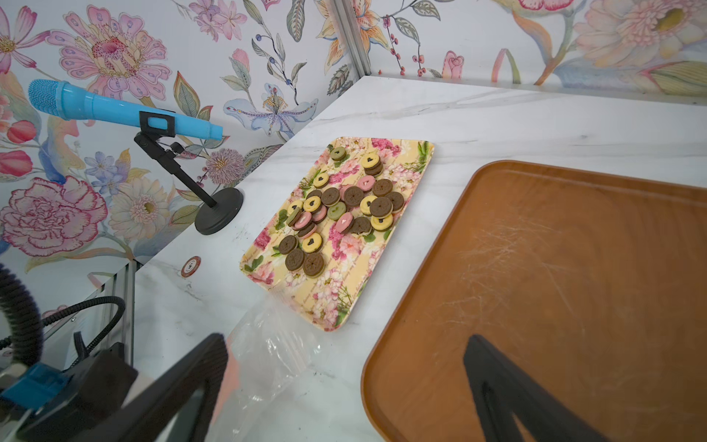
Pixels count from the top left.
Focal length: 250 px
- Compared with the cookies @ (341, 207), is the spot at (258, 332) closer to the camera?
= yes
- I'd like to know which is nearer the camera: the spot at (456, 125) or the spot at (273, 52).
= spot at (456, 125)
- Would you say the spot at (420, 31) or the spot at (457, 110) is farther from the camera?
= spot at (420, 31)
- From this vantage point, how far off is the spot at (206, 116)? [cm] Digits only.
= 54
- For this image, determine the depth of the spot at (85, 212). [cm] Digits only.
= 49
- Determine the distance from the cookies @ (341, 207) to the spot at (457, 110). [cm] Digits only.
= 26
- Length of the straight line joining the spot at (206, 116) and the spot at (258, 332)? [cm] Digits only.
= 45
